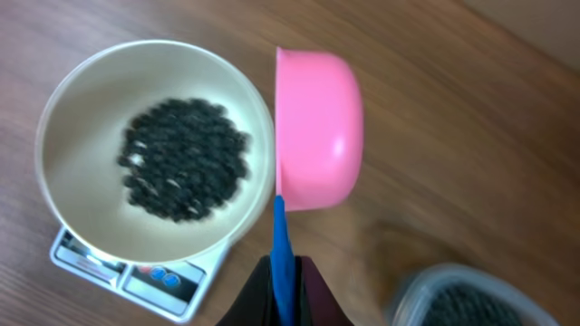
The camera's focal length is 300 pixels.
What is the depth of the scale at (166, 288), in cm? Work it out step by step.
True size ≈ 14.2 cm
Opposite edges: (66, 270), (211, 283)
Size in pixels = √((211 − 66)² + (283 − 270)²) = 146 px
Distance from the camera = focal length × true size / size in pixels = 300 × 14.2 / 146 = 29.2 cm
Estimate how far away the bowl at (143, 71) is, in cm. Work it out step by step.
True size ≈ 16.6 cm
Opposite edges: (154, 40), (154, 263)
Size in pixels = 263 − 40 = 223 px
Distance from the camera = focal length × true size / size in pixels = 300 × 16.6 / 223 = 22.3 cm
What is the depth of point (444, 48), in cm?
35.5
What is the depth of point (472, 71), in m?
0.36
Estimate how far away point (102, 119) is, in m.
0.25
